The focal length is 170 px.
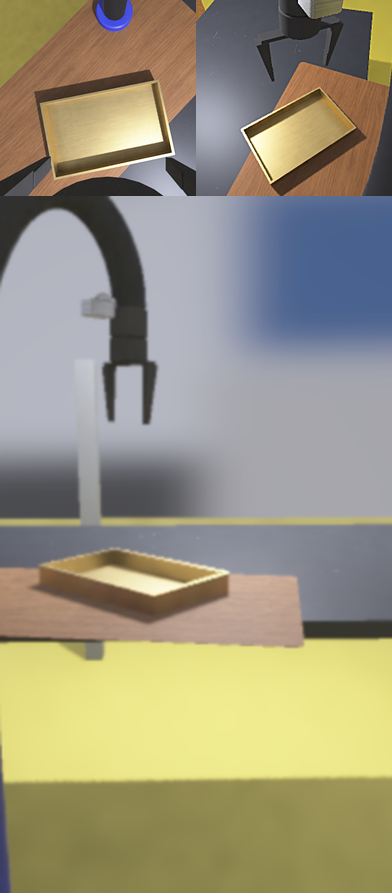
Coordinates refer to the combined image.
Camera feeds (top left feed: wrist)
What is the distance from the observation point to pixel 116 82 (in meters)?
0.43

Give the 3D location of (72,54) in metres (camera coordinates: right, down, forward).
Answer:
(-0.064, -0.109, 0.438)

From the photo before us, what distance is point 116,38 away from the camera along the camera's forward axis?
434 mm

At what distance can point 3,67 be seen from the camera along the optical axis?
113.7cm

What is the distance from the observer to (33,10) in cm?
114.4

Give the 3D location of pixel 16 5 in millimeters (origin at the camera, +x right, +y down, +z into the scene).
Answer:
(-518, -595, 1151)

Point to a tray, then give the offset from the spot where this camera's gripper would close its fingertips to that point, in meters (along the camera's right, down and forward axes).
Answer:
(106, 129), offset (0.013, 0.019, 0.270)

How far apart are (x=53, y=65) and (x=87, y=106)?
13.2cm

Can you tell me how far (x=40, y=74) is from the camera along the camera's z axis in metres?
0.44

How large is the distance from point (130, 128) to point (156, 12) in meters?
0.30

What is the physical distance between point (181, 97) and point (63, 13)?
0.99 m

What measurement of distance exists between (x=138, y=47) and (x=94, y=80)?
139 millimetres

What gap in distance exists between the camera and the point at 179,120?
41.9 centimetres

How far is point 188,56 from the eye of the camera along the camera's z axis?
424 millimetres

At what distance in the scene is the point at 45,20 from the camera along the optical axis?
1.14 m
